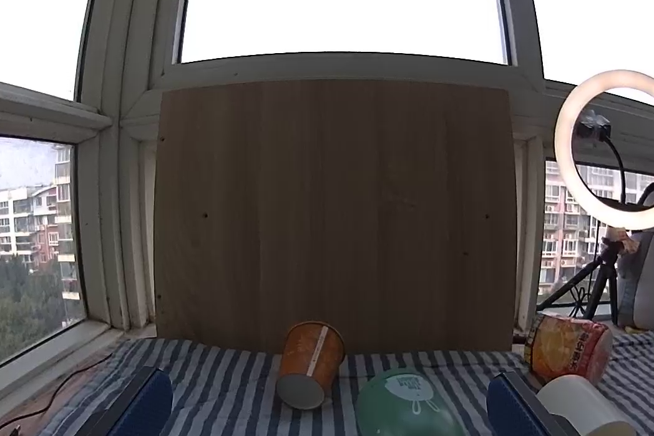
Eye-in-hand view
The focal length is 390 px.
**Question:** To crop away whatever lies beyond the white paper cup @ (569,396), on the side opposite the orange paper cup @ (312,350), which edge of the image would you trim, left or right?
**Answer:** right

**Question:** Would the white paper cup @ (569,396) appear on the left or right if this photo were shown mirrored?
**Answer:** left

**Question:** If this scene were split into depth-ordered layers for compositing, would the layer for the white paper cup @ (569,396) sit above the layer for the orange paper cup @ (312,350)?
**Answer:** yes

